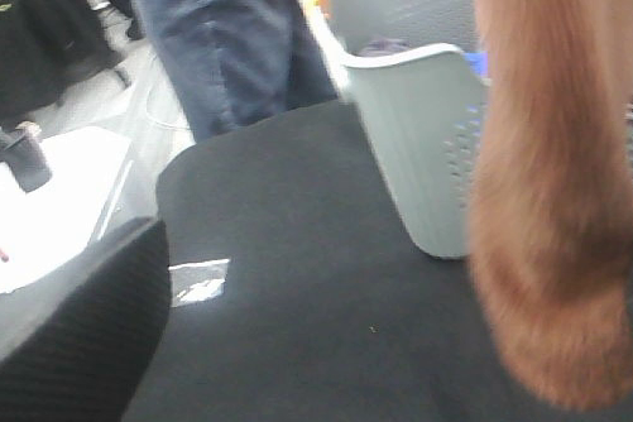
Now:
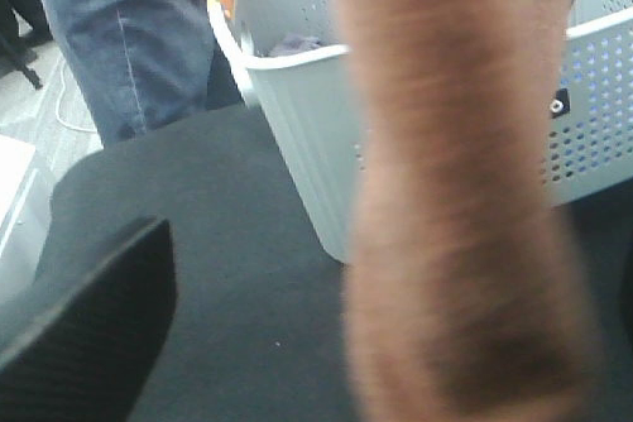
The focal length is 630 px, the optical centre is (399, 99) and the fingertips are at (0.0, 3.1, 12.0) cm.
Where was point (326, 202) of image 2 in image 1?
[418, 196]
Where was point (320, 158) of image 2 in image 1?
[413, 153]
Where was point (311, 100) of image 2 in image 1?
[406, 97]
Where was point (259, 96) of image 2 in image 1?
[357, 92]
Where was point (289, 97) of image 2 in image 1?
[386, 94]
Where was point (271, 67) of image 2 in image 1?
[369, 65]
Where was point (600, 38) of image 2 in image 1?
out of view
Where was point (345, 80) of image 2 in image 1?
[438, 78]
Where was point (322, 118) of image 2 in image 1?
[416, 114]
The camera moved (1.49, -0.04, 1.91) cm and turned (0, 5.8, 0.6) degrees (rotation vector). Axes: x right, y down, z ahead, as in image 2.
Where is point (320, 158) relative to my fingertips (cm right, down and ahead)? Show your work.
In image 1: (413, 153)
Lens distortion: small
Corrected for the turn = (413, 153) rotated by (0, -5.8, -0.6) degrees = (350, 153)
Shift in x = 350 - 320 = 30 px
Pixels from centre = 350 - 399 = -49 px
Depth = (focal length * move right - pixels from centre * move ahead) / shift = (630 * 1.49 - (-49) * 1.91) / 30 = (938.7 - (-93.59)) / 30 = 1032.29 / 30 = 34.4 cm
Right of the camera = (x - centre x) * depth / focal length = (320 - 399) * 34.4 / 630 = -4.3 cm
Down from the camera = (y - centre y) * depth / focal length = (158 - 99) * 34.4 / 630 = 3.2 cm
From the fingertips = (right, down, depth) - fingertips = (-4.3, 3.2, 34.4) - (0.0, 3.1, 12.0) = (-4.3, 0.1, 22.4) cm
Between the fingers? no
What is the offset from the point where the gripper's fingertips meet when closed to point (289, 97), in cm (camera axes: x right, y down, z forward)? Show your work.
In image 1: (386, 94)
Lens distortion: small
Corrected for the turn = (386, 94) rotated by (0, -5.8, -0.6) degrees = (322, 94)
Shift in x = 322 - 289 = 33 px
Pixels from centre = 322 - 399 = -77 px
Depth = (focal length * move right - pixels from centre * move ahead) / shift = (630 * 1.49 - (-77) * 1.91) / 33 = (938.7 - (-147.07)) / 33 = 1085.77 / 33 = 32.9 cm
Right of the camera = (x - centre x) * depth / focal length = (289 - 399) * 32.9 / 630 = -5.7 cm
Down from the camera = (y - centre y) * depth / focal length = (97 - 99) * 32.9 / 630 = -0.1 cm
From the fingertips = (right, down, depth) - fingertips = (-5.7, -0.1, 32.9) - (0.0, 3.1, 12.0) = (-5.7, -3.2, 20.9) cm
Between the fingers? no
